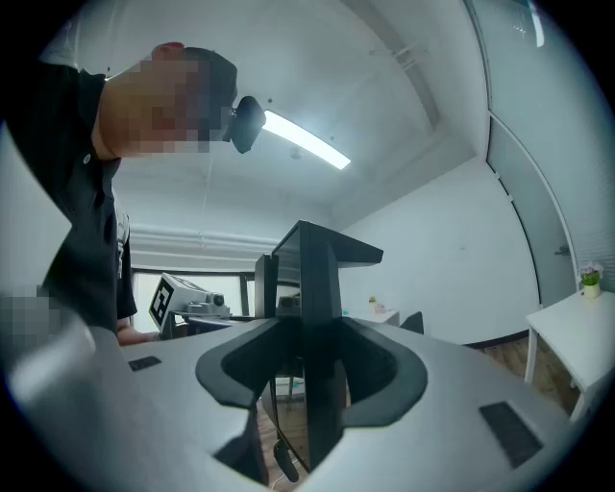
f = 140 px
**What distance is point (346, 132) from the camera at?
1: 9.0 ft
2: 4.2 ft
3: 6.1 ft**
3

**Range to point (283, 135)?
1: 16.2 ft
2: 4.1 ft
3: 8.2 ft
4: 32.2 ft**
2

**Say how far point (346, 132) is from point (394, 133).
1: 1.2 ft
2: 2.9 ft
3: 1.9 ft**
2

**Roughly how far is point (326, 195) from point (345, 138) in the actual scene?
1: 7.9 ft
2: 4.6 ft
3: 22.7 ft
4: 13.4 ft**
2

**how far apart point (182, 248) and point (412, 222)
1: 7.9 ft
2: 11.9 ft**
2

